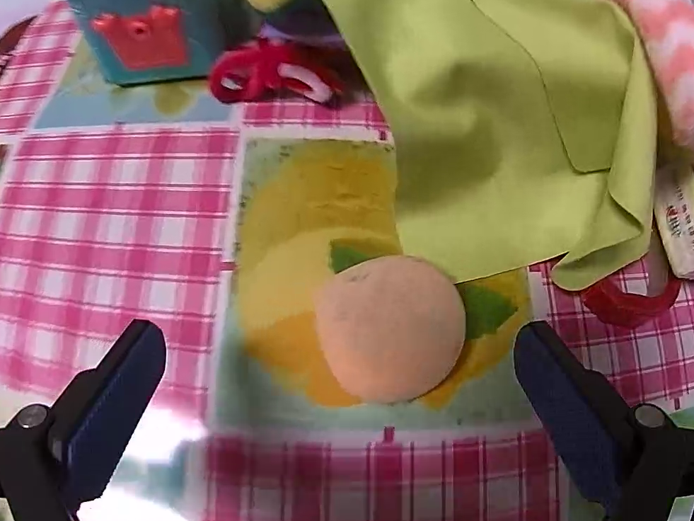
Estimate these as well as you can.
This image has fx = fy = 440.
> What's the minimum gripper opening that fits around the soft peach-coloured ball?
Approximately 0.048 m
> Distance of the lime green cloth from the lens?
Approximately 0.128 m
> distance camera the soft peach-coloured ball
Approximately 0.133 m
